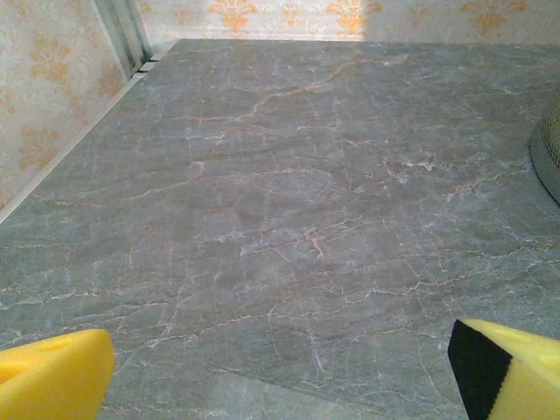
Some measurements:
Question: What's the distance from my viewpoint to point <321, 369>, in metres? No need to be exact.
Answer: 0.17m

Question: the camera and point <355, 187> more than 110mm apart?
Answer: yep

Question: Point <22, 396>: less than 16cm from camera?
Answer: yep

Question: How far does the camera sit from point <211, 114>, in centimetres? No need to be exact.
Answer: 32cm

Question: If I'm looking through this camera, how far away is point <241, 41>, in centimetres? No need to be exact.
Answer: 43cm

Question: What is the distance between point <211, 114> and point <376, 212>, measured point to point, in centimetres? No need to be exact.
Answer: 18cm

